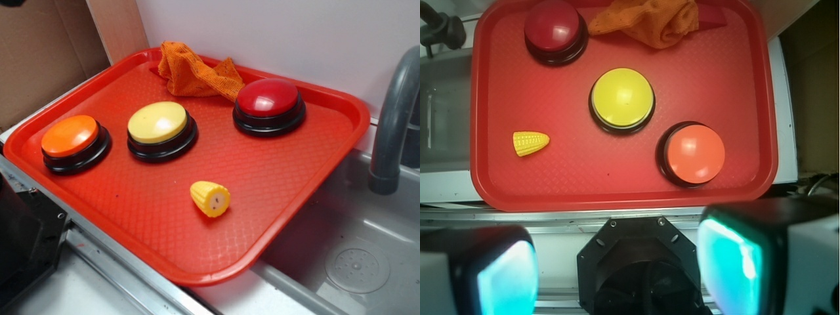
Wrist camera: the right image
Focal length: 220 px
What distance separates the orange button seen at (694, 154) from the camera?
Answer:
About 10 inches.
